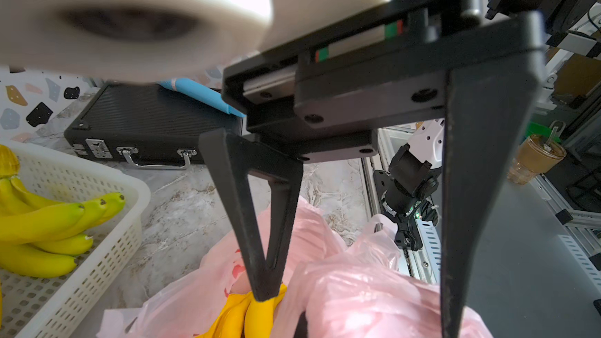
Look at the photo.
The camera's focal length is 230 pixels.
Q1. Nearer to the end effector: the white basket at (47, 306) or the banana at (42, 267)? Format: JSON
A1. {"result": "white basket"}

